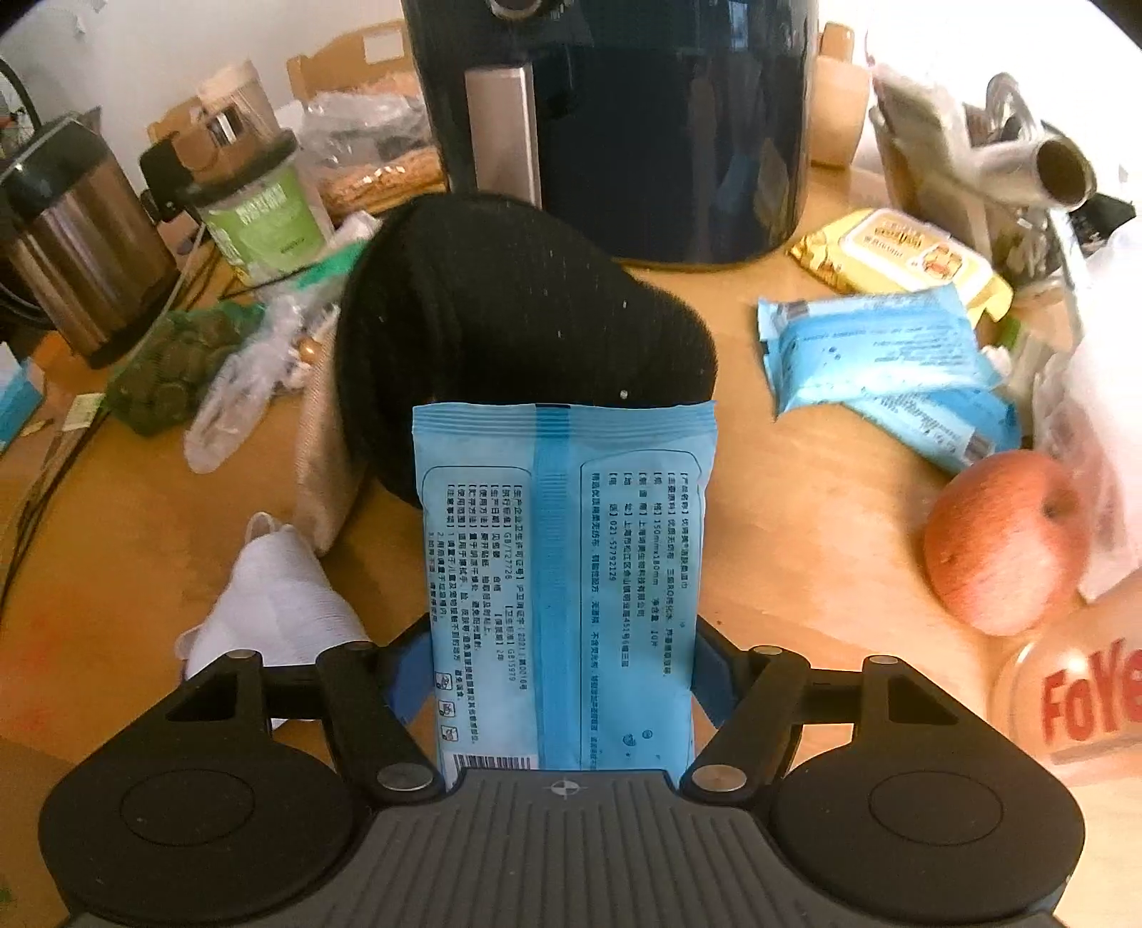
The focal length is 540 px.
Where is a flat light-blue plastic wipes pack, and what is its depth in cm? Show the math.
Position in the image: (564, 572)
Edge pixels: (428, 594), (698, 592)
Size in the image = √((698 − 428)² + (594 − 592)²) = 270 px
Real size ≈ 6.3 cm
Depth = focal length × real size / size in the image = 540 × 6.3 / 270 = 12.6 cm
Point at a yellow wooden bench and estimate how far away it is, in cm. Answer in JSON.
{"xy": [821, 500], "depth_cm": 21.6}
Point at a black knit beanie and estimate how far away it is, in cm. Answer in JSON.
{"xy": [514, 322], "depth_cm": 16.8}
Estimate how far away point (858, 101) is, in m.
0.310
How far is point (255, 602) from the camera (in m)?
0.173
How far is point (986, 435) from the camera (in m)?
0.201
